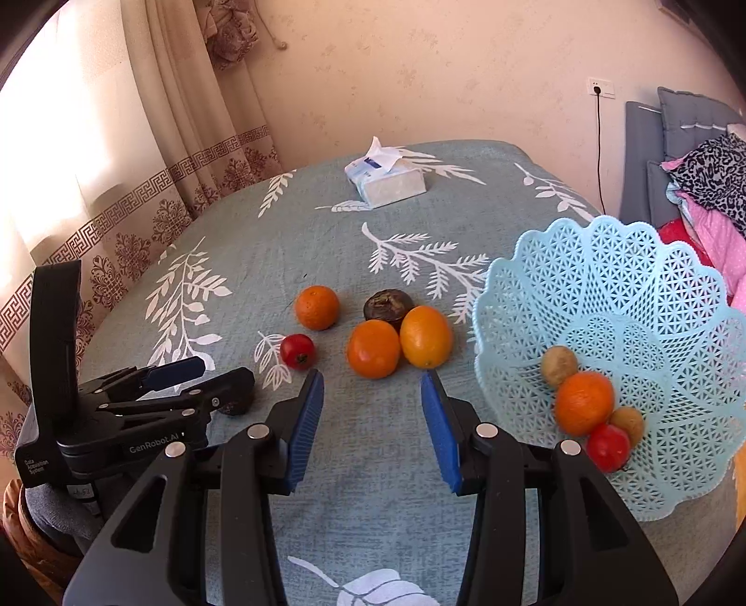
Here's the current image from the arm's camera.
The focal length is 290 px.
Suppose a robot must pull the light blue lattice basket at (576, 280), not push it, so it ends up further off-centre in the image. Which side of the light blue lattice basket at (576, 280) should the gripper hold, left or right? Answer: Right.
When the tomato at (296, 348) is pulled away from the orange at (425, 335), which side of the tomato at (296, 348) goes last, left or right? Answer: Right.
